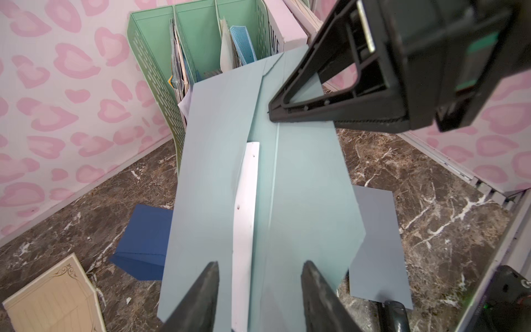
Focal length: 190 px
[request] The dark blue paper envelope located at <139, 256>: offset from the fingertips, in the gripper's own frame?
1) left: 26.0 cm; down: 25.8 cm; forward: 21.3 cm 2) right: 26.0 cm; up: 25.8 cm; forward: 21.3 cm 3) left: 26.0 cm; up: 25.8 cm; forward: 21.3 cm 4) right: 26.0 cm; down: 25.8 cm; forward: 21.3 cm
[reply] 1) left: 26.0 cm; down: 25.8 cm; forward: 21.3 cm
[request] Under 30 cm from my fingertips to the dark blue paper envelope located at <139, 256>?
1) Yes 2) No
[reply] 2) No
